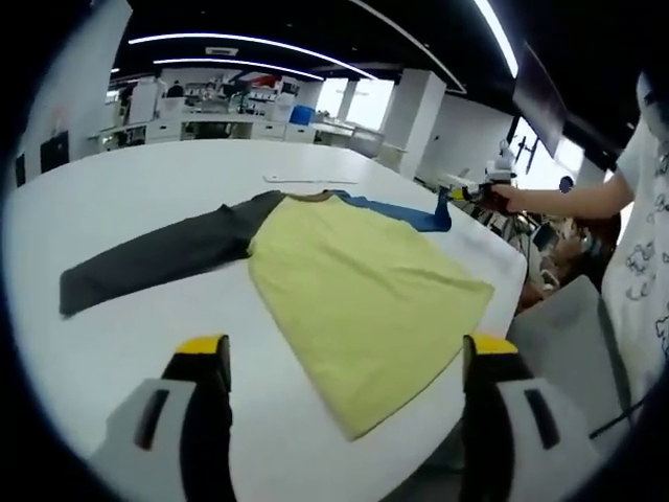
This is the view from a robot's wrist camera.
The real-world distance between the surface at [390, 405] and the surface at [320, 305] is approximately 13 centimetres.
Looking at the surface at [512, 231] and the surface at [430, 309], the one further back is the surface at [512, 231].
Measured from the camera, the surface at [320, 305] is 24 centimetres away.
